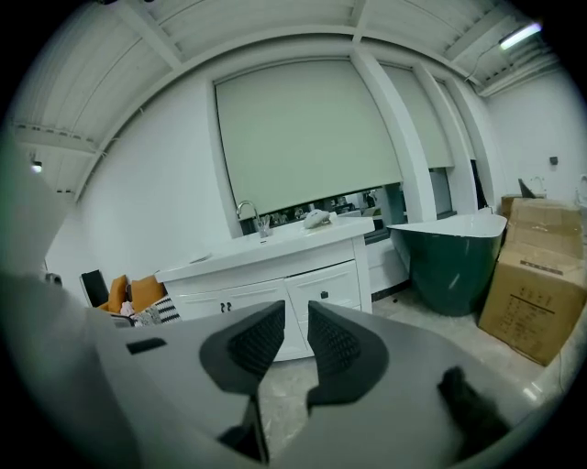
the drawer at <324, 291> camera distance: 54.0 cm
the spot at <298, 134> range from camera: 106.5 cm
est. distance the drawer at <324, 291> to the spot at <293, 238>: 26.1 cm
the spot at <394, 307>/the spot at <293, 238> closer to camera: the spot at <293, 238>
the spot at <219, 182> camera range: 99.2 cm
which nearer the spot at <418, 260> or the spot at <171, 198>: the spot at <418, 260>
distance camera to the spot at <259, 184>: 113.4 cm
